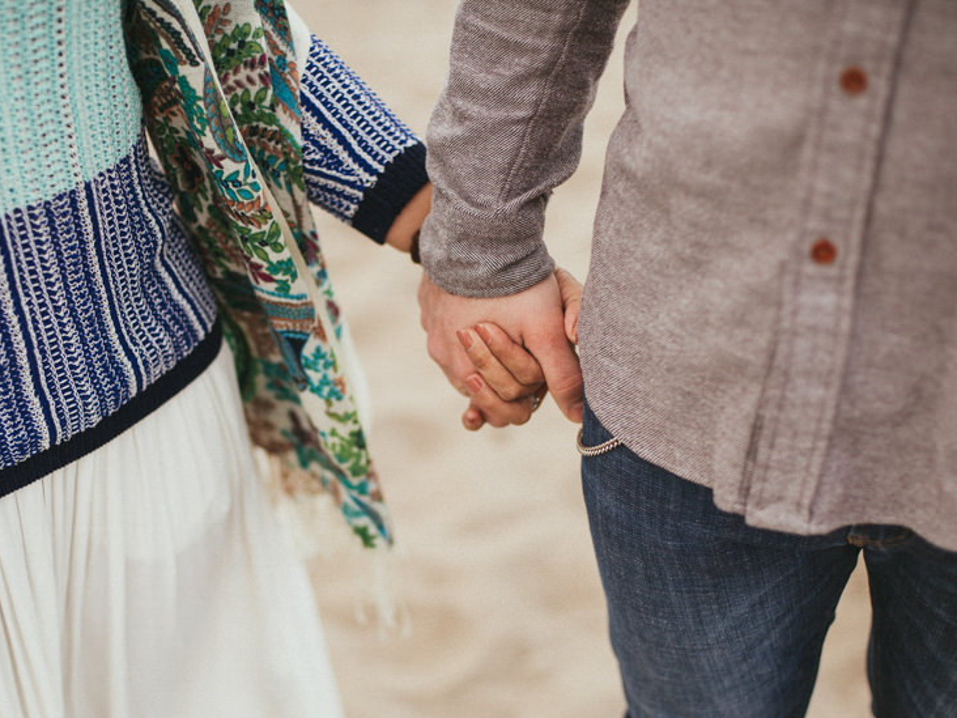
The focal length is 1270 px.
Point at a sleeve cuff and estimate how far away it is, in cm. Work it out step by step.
Position in the image: (484, 250)
Opposite edges: (420, 245), (551, 255)
Size in the image = √((551 − 420)² + (255 − 245)²) = 131 px
True size ≈ 10.3 cm
Distance from the camera = focal length × true size ÷ size in the image = 1270 × 10.3 ÷ 131 = 99.9 cm
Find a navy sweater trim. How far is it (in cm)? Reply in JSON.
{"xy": [55, 451], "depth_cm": 93.8}
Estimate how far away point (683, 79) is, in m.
0.779
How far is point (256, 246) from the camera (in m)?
1.015
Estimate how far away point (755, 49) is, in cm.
74.7
